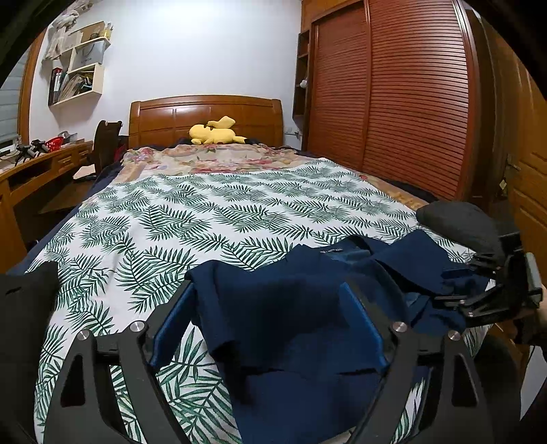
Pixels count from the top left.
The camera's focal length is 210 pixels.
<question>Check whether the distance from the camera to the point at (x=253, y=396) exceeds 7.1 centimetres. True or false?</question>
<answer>True.</answer>
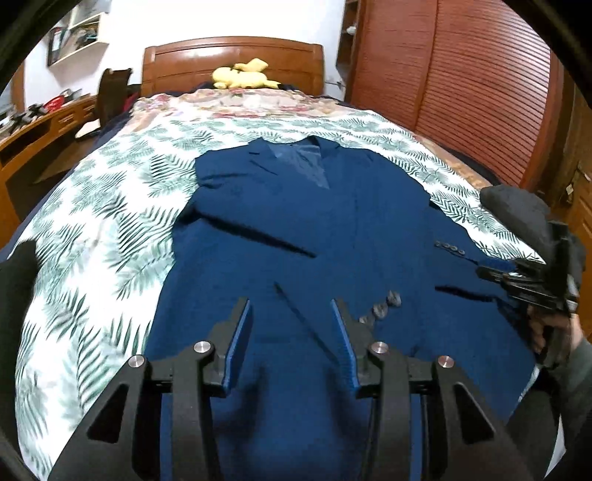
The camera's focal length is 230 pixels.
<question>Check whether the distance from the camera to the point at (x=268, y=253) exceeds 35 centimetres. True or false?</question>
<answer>False.</answer>
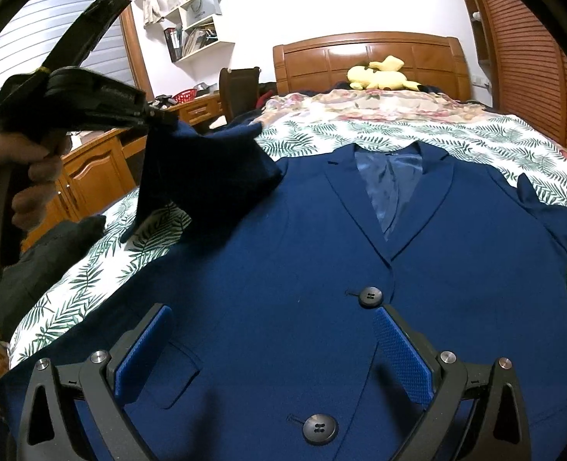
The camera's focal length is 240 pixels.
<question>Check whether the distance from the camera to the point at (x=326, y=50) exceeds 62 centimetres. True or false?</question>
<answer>True.</answer>
